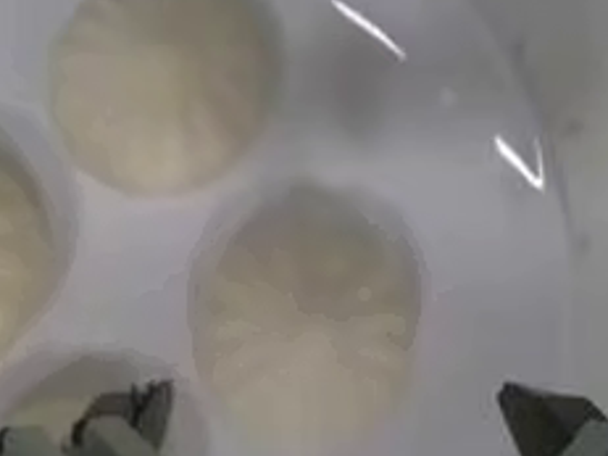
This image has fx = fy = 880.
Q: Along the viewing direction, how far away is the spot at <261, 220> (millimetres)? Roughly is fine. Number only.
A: 335
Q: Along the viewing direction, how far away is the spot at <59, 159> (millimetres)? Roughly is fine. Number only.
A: 322
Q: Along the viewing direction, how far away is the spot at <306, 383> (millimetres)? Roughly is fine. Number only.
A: 333
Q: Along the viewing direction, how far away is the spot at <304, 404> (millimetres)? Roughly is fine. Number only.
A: 332
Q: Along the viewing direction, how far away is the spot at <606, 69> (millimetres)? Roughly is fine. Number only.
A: 373
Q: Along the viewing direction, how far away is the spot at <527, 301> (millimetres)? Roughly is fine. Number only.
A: 351
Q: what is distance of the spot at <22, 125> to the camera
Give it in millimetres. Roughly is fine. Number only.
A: 319
